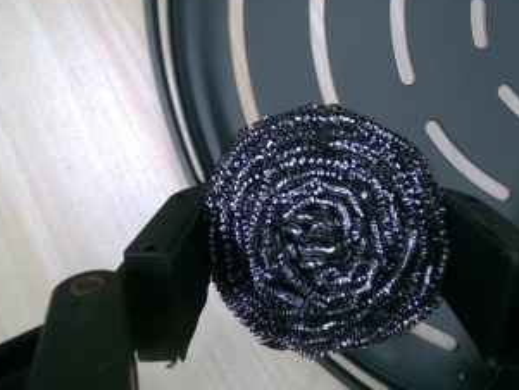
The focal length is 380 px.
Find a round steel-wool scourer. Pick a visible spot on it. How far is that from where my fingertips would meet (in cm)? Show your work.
Where the fingertips would meet: at (313, 204), depth: about 11.2 cm
Round steel-wool scourer: at (326, 207), depth: about 8.0 cm
Forward = object depth - fingertip depth = 8.0 - 11.2 = -3.2 cm
Right of the fingertips: about 0.0 cm
Down from the fingertips: about -0.1 cm
Straight-line distance = sqrt(forward^2 + right^2 + down^2) = sqrt((-3.2)^2 + 0.0^2 + (-0.1)^2) = 3.2 cm
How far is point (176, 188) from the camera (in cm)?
18.9
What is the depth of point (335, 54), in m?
0.186
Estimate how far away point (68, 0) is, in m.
0.185
